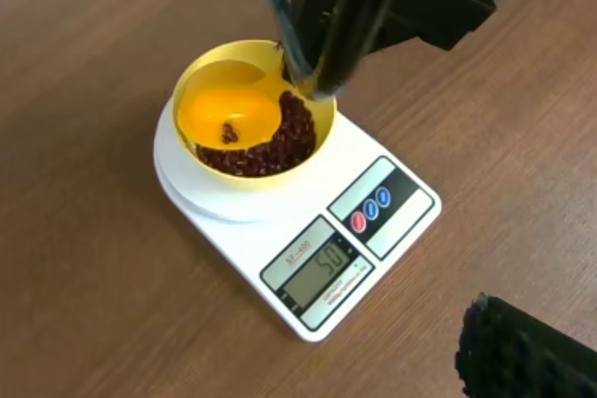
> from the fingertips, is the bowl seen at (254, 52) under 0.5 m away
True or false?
true
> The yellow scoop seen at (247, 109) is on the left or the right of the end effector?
right
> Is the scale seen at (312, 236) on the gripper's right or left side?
right
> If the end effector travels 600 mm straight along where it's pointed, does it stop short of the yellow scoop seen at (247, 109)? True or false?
false
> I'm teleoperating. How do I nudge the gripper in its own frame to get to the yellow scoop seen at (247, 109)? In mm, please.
right: 12, down: 62, forward: 241
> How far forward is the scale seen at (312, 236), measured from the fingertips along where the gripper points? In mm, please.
247
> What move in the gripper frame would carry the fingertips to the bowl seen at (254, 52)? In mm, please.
right: 19, down: 49, forward: 325
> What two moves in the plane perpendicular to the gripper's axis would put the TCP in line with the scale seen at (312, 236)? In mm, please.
right: 62, down: 167
